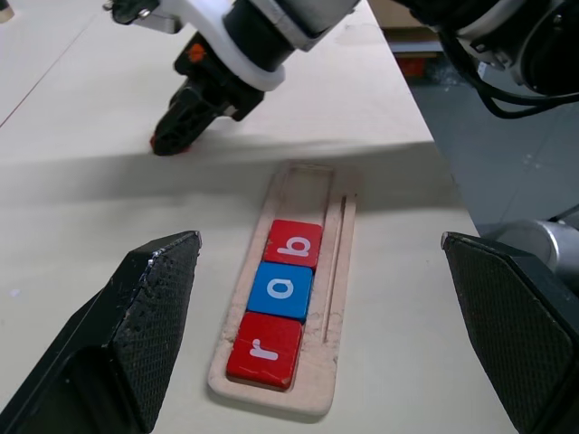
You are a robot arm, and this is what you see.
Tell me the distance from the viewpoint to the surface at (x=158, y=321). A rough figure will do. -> 7 cm.
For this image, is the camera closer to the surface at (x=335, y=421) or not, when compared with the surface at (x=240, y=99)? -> Yes.
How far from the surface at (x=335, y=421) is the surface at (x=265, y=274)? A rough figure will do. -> 8 cm.
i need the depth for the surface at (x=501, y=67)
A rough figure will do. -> 24 cm.
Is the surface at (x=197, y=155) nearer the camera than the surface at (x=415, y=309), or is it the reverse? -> The surface at (x=415, y=309).
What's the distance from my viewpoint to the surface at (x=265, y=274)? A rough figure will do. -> 20 cm.
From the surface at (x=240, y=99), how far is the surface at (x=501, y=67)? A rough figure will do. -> 18 cm.
